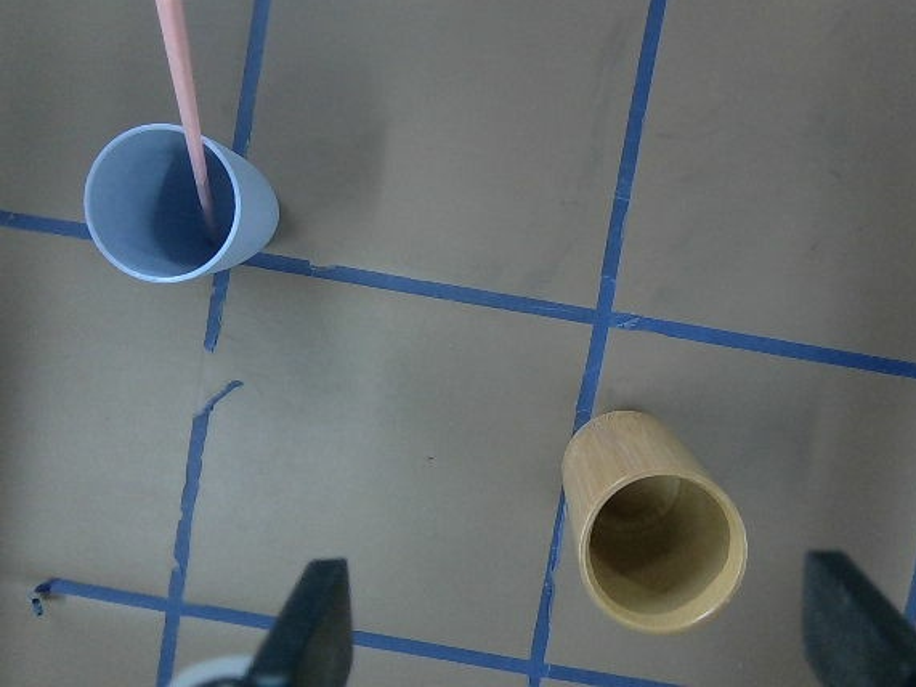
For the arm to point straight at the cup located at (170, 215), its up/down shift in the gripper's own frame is 3.0 inches up.
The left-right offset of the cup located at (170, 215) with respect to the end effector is 8.7 inches left.
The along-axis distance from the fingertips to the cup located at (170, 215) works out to 11.7 inches.
